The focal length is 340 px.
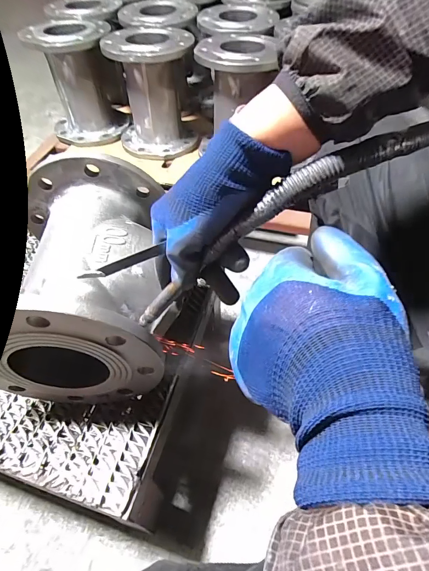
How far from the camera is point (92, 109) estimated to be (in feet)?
3.019

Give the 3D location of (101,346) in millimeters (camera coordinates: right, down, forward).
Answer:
(-108, 59, 330)

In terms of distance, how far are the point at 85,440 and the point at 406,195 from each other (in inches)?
18.64

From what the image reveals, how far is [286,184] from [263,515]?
0.518 m

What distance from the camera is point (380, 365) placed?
0.152 metres

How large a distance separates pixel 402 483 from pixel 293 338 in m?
0.071

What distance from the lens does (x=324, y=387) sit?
156 millimetres

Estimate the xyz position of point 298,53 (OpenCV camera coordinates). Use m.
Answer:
(0.054, -0.148, 0.221)

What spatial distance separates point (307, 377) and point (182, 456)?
0.497 metres

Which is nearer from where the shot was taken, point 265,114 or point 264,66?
point 265,114

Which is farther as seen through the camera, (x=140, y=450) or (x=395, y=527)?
(x=140, y=450)

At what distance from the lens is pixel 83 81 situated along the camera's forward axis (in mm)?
860

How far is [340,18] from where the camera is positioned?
215 mm

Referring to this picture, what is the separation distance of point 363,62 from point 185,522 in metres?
0.614

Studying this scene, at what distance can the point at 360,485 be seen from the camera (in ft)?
0.427

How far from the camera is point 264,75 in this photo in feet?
2.445

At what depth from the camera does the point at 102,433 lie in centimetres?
42.8

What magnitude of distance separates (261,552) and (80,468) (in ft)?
1.022

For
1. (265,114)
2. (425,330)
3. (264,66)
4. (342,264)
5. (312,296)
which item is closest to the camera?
(312,296)

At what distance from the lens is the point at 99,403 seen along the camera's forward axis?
0.448 metres

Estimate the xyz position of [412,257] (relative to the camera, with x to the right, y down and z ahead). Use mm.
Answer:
(216, -31, 376)

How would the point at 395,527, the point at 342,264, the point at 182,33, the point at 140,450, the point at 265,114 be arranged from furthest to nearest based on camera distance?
the point at 182,33 → the point at 140,450 → the point at 265,114 → the point at 342,264 → the point at 395,527

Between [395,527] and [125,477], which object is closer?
[395,527]
